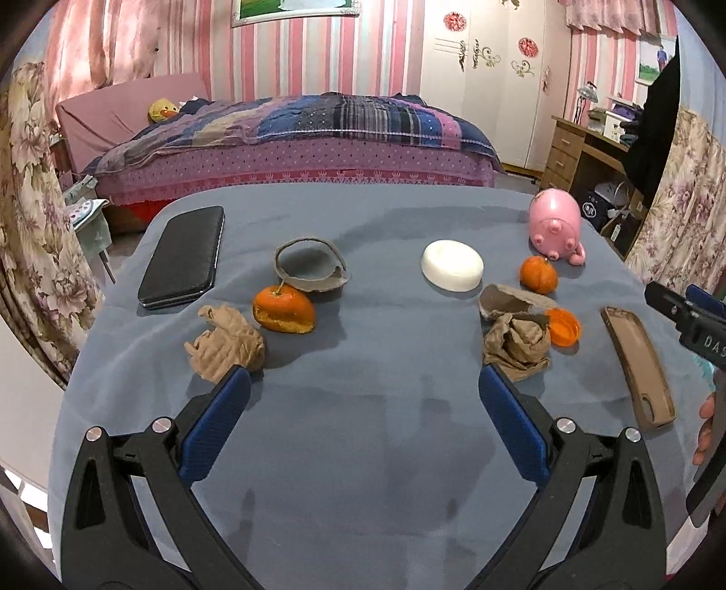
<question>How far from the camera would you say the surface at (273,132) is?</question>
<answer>97cm.</answer>
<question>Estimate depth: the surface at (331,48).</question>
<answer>205cm.</answer>
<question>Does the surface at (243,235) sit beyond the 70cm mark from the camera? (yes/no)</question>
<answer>No.</answer>
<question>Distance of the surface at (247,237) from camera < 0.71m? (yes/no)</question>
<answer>Yes.</answer>
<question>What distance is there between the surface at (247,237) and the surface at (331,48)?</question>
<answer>297cm.</answer>
